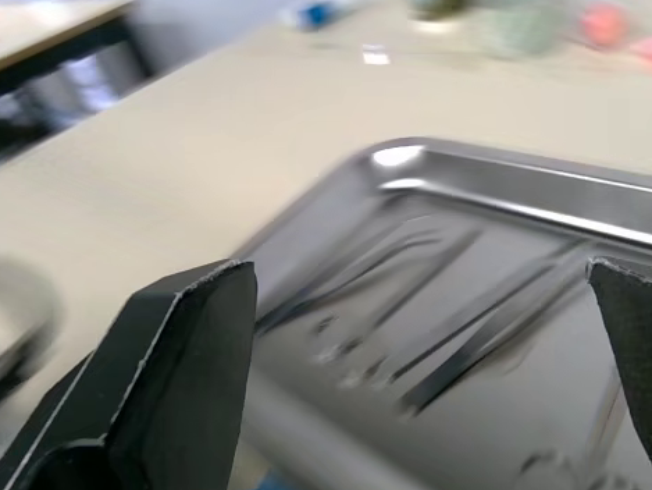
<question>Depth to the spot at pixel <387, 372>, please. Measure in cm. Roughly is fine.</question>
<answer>About 23 centimetres from the camera.</answer>
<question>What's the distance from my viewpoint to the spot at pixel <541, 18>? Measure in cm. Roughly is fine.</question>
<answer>Somewhere near 46 centimetres.</answer>
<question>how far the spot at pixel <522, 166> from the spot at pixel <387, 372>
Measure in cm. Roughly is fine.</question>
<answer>That's roughly 14 centimetres.</answer>
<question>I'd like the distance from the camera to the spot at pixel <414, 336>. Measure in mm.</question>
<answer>Approximately 241 millimetres.</answer>
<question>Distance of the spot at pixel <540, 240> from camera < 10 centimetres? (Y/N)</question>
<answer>N</answer>
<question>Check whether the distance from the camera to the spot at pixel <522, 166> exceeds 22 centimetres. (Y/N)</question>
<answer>Y</answer>
